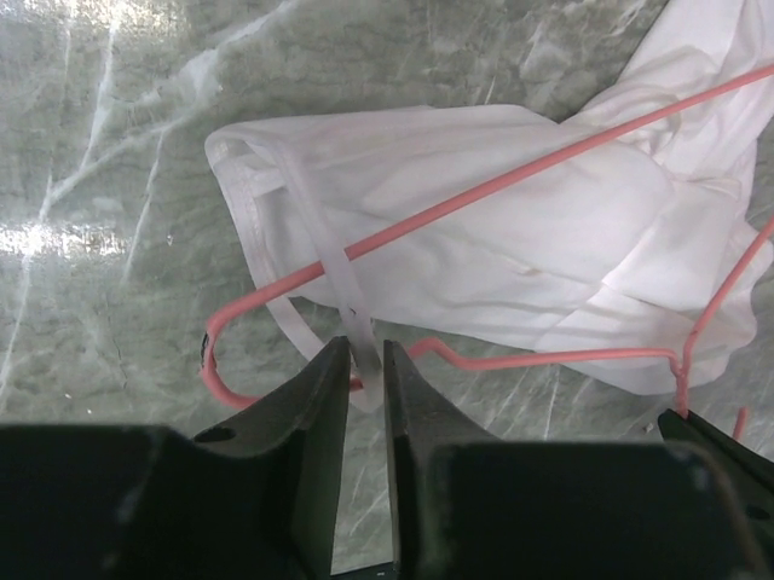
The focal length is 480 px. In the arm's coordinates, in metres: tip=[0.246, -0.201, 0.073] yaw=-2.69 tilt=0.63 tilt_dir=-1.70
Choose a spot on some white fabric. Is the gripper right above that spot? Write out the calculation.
White fabric: at (602, 253)
Spot straight below the gripper: (364, 346)
Offset right in the image ≈ 0.123 m
Offset up in the image ≈ 0.011 m
Image right, in the arm's axes = (cos(yaw), sin(yaw)) = (cos(-2.69), sin(-2.69)) = (-0.900, -0.436)
Image up, in the arm's axes = (-sin(yaw), cos(yaw)) = (0.436, -0.900)
Move = offset right * image right + offset up * image up = 0.123 * (-0.900, -0.436) + 0.011 * (0.436, -0.900) = (-0.106, -0.064) m
Target = tip + move = (0.246, -0.201) + (-0.106, -0.064) = (0.140, -0.265) m
Distance to move = sqrt((-0.106)^2 + (-0.064)^2) = 0.124 m
Lined up (within 0.02 m)? 0.124 >= 0.02, so no
